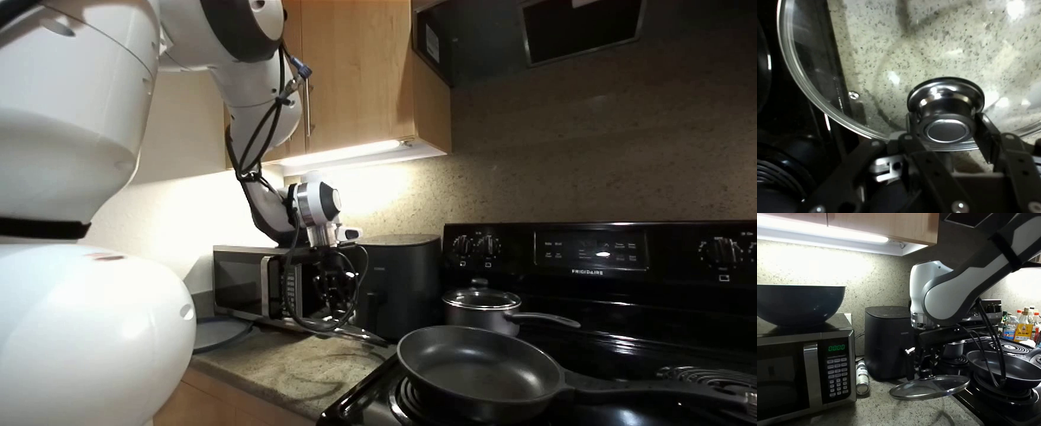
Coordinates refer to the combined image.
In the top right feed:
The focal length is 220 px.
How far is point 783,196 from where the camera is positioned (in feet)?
1.079

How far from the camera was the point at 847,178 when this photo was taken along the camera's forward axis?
0.092m

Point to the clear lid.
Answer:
[930,56]

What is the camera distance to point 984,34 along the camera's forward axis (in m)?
0.252

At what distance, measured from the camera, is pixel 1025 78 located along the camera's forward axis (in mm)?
267

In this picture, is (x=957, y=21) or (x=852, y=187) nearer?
(x=852, y=187)

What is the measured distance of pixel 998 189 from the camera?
8.6 cm

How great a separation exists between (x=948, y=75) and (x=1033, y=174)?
207 mm

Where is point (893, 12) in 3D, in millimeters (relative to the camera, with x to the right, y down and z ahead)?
(-6, -111, 256)

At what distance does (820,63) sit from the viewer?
28.0cm

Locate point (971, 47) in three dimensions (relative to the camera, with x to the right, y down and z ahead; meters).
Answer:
(0.088, -0.071, 0.260)

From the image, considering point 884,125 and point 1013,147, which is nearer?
point 1013,147

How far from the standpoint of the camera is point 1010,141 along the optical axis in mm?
119

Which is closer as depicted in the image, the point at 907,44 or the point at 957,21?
the point at 957,21

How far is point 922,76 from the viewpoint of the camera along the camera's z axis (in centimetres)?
28.7

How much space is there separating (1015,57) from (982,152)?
166mm

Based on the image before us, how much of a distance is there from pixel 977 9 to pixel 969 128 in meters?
0.161

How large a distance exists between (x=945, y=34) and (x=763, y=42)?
8.03 inches
